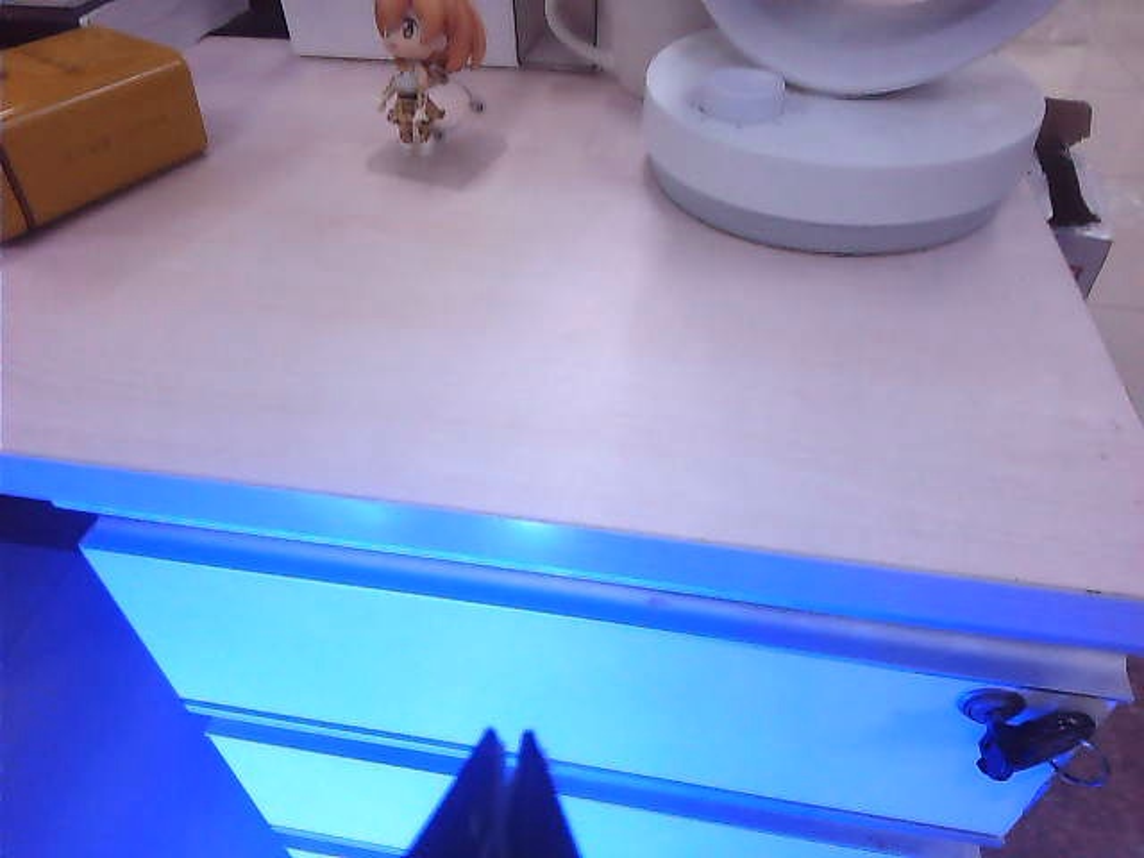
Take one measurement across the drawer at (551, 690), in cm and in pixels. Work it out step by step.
Real size: about 41.2 cm
Endpoints: (127, 616), (1046, 777)
Size in pixels = sqrt((1046 - 127)^2 + (777 - 616)^2) = 933 px
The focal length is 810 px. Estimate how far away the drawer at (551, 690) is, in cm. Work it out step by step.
Distance = focal length * real size / size in pixels = 810 * 41.2 / 933 = 35.8 cm
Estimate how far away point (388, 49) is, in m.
0.438
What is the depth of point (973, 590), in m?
0.264
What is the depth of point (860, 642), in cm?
30.6
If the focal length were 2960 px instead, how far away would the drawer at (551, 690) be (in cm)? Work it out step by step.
Distance = focal length * real size / size in pixels = 2960 * 41.2 / 933 = 130.7 cm
